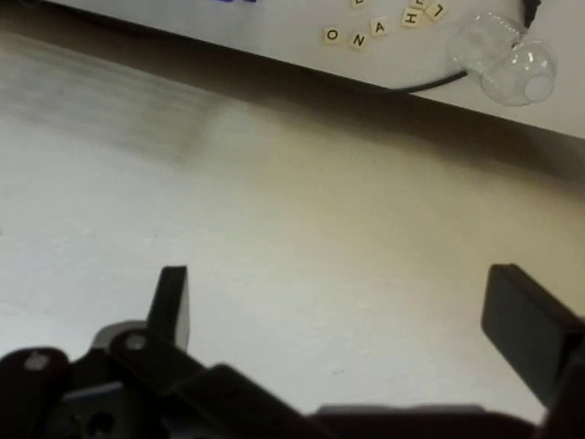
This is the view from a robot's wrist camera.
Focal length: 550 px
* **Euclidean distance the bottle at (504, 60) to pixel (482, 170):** 0.13 m.
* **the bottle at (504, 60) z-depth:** 0.68 m.
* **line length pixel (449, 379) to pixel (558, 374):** 0.28 m.
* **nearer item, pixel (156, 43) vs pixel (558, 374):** Pixel (558, 374).
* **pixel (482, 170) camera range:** 0.71 m.
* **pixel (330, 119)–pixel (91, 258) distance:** 0.41 m.
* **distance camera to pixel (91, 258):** 0.38 m.
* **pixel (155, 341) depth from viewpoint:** 0.11 m.
